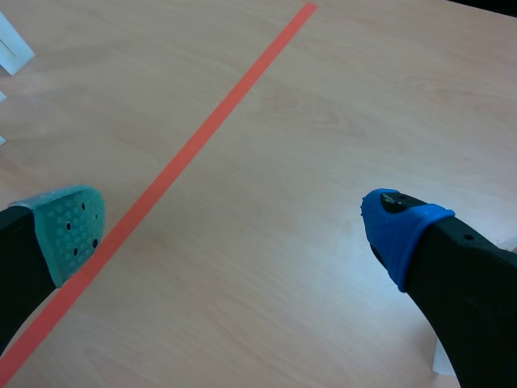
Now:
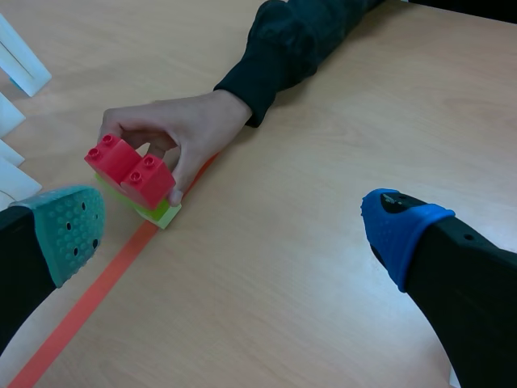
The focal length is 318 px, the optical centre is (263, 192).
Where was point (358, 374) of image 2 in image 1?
[343, 361]
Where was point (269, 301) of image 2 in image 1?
[257, 289]
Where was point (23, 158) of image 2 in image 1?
[4, 140]
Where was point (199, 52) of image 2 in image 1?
[190, 34]
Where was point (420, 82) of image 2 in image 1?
[413, 72]
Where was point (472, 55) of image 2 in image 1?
[466, 46]
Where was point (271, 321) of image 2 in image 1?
[258, 308]
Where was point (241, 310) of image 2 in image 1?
[229, 297]
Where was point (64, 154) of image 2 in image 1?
[48, 137]
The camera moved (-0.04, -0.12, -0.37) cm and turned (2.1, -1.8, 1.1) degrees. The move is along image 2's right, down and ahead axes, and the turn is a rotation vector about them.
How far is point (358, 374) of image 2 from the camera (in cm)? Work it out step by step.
Match in image 1: (343, 361)
Lens distortion: small
Without the rotation = (343, 361) rotated by (-2.1, 1.8, -1.1) degrees = (359, 376)
Shift in y = 376 − 374 = 2 px, too small to triangulate
Estimated depth ≈ 25.9 cm
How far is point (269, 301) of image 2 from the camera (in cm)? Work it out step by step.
Match in image 1: (257, 289)
Lens distortion: small
Without the rotation = (257, 289) rotated by (-2.1, 1.8, -1.1) degrees = (269, 302)
Shift in y = 302 − 301 = 1 px, too small to triangulate
Estimated depth ≈ 29.4 cm
